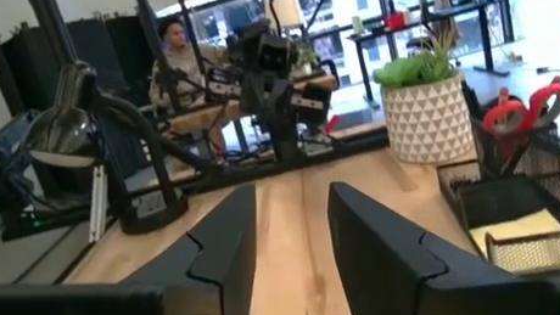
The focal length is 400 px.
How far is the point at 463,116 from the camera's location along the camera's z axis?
0.598m

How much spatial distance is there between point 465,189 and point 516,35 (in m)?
4.776

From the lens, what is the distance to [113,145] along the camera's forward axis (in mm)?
702

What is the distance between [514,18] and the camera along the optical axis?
14.130ft

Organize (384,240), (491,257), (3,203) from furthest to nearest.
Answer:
(3,203)
(491,257)
(384,240)

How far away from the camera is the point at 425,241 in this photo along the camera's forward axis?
7.2 centimetres

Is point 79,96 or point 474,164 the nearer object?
point 474,164

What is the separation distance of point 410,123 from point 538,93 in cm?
25.2

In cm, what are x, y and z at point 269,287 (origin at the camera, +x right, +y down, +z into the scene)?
(-1.2, 14.1, 43.6)

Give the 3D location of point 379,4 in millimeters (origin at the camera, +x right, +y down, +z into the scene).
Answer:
(1140, -1769, 4509)

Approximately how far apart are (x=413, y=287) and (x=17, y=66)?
13.321 feet

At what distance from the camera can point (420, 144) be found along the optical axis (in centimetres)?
61.6

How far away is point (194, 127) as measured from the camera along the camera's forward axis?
1.738 m

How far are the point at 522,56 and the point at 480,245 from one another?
4.477m

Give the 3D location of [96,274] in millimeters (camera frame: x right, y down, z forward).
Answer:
(-269, 171, 574)

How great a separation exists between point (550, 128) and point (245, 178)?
50.5 cm

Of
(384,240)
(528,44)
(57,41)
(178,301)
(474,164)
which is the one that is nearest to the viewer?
(178,301)

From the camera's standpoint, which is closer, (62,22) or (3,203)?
(62,22)

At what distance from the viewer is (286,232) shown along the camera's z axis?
0.540 meters

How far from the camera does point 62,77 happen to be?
59.7cm

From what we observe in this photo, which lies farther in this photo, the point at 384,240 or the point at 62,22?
the point at 62,22

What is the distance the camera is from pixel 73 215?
2.716ft

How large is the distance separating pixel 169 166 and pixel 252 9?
13.799 ft
